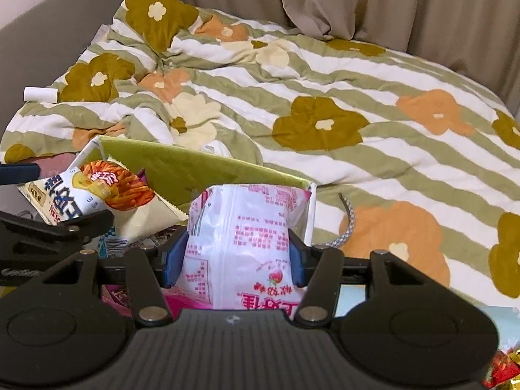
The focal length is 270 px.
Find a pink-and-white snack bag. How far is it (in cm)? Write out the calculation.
Position in the image: (243, 234)
Edge pixels: (186, 243), (289, 250)
Span in the image = sqrt((289 - 186)^2 + (250 - 243)^2) = 103 px
True span: about 4.6 cm
Depth = focal length * true span / span in the image = 270 * 4.6 / 103 = 12.1 cm
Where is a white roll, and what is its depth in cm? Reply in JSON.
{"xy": [40, 94], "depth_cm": 72.8}
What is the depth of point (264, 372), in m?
0.04
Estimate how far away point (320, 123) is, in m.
0.68
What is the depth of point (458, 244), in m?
0.43
